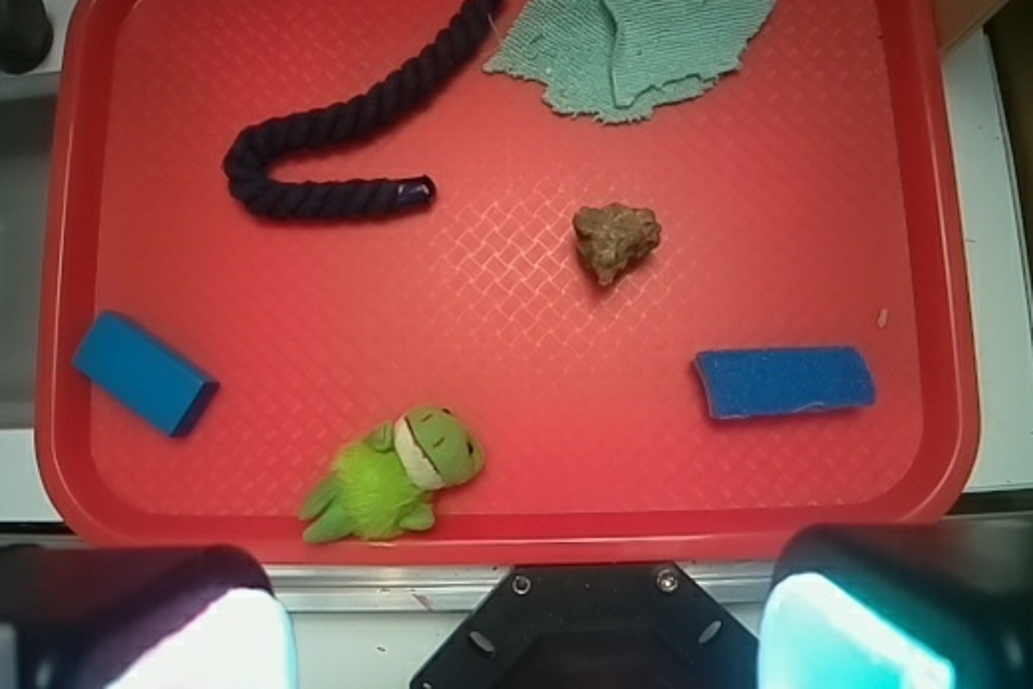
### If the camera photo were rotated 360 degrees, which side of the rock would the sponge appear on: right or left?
right

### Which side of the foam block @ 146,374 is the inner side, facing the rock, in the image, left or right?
right

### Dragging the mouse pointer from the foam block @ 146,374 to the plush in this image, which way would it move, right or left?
right

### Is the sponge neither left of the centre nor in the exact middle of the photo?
yes

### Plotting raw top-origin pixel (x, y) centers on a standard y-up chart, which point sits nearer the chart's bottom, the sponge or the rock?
the rock

